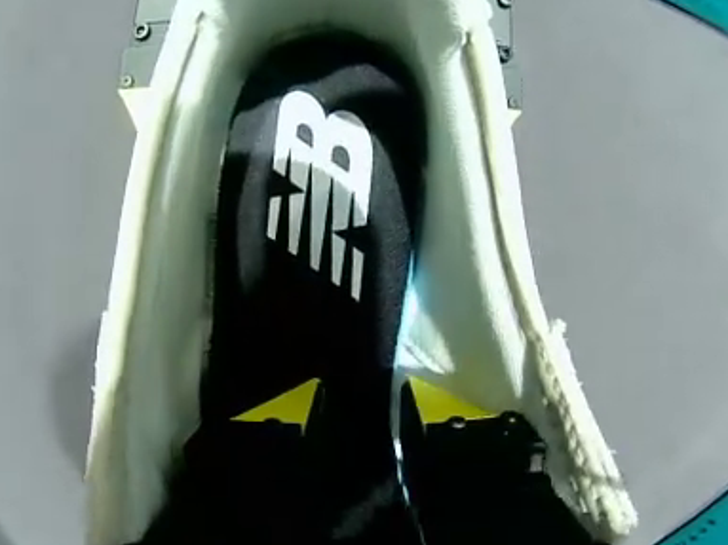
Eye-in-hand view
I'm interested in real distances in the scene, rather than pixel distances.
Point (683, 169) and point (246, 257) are 24.4 centimeters apart.
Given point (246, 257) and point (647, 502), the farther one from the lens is point (647, 502).
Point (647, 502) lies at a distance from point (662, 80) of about 27.7 centimeters.
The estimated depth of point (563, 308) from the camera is 17.2 centimeters.
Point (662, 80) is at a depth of 17.8 centimeters.
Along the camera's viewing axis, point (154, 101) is 6.0 centimeters out.
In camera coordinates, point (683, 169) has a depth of 18.1 centimeters.
